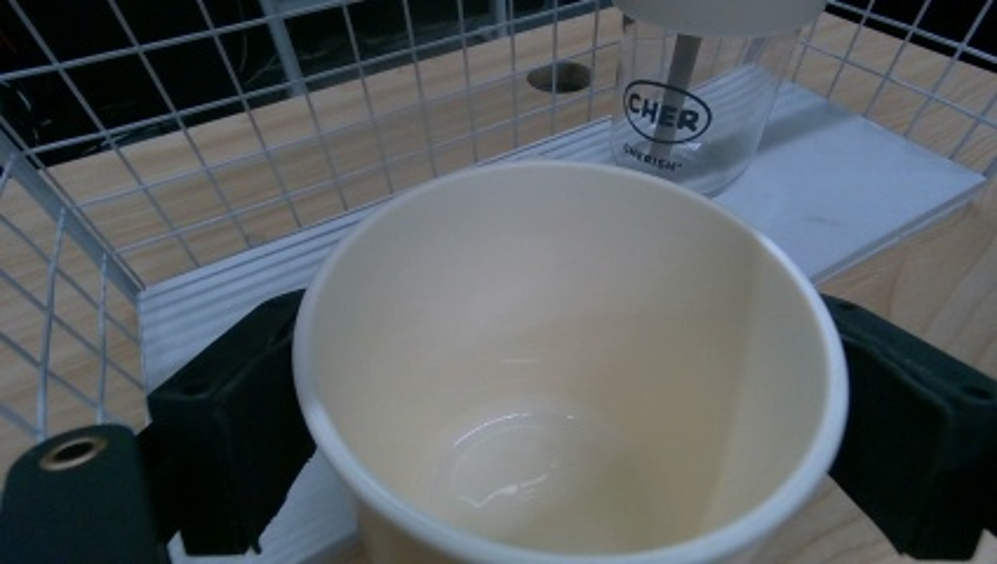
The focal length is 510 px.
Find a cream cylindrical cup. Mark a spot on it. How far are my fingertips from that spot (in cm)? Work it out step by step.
Where the fingertips would meet: pixel (542, 316), depth ≈ 11.4 cm
Cream cylindrical cup: pixel (570, 358), depth ≈ 13.3 cm
Ahead = object depth − fingertip depth = 13.3 − 11.4 = 1.9 cm
Right of the fingertips ≈ 0.9 cm
Down from the fingertips ≈ 1.2 cm
Distance = √(ahead² + right² + down²) = √(1.9² + 0.9² + 1.2²) = 2.4 cm
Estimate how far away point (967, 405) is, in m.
0.06
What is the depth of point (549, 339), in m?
0.13
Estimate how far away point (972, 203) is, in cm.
26.9
